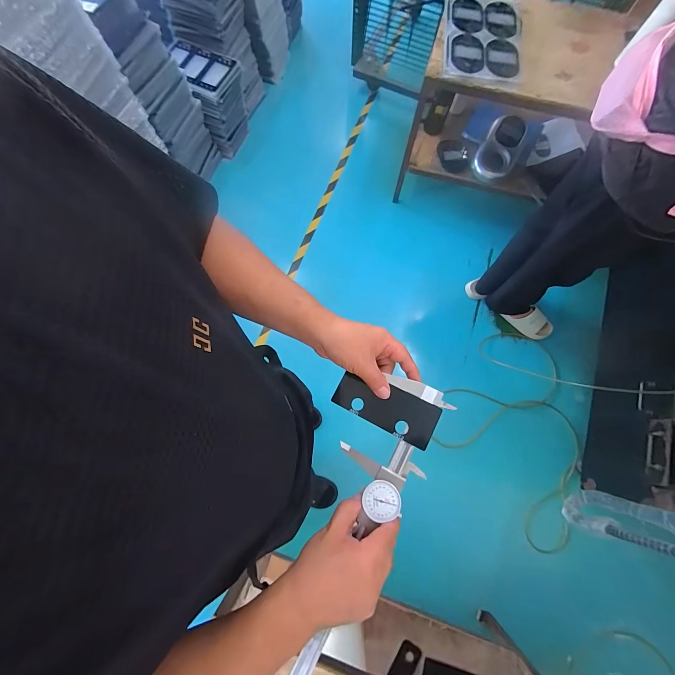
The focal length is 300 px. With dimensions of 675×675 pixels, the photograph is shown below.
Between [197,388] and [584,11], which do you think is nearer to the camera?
[197,388]

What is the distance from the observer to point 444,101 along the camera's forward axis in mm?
1231

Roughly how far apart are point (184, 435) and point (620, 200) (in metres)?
0.90

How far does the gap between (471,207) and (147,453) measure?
5.207 feet

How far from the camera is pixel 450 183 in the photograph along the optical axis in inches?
54.29

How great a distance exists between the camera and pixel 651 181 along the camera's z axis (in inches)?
23.27

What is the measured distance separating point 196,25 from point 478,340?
182.7 cm

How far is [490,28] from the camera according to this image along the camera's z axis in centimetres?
108.8

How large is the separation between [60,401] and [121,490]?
6.6cm

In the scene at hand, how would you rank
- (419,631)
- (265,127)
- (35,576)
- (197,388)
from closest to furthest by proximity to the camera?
(35,576), (197,388), (419,631), (265,127)

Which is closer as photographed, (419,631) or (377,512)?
(377,512)

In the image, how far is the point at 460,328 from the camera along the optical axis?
4.813 ft

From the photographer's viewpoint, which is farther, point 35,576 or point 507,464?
point 507,464

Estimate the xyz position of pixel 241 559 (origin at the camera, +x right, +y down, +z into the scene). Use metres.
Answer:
(-0.099, 0.230, 0.316)

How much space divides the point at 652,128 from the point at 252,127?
1636 mm

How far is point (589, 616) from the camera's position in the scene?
44.62 inches

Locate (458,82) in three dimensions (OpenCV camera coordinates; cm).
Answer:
(39.8, -84.0, 100.5)

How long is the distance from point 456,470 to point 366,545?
1.28 m

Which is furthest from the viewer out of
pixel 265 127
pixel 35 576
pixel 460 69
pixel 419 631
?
pixel 265 127

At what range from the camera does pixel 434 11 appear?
4.939 feet

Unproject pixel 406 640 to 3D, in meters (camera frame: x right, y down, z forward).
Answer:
(0.202, 0.889, 0.894)

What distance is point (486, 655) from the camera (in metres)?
0.89

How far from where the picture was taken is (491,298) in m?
1.31
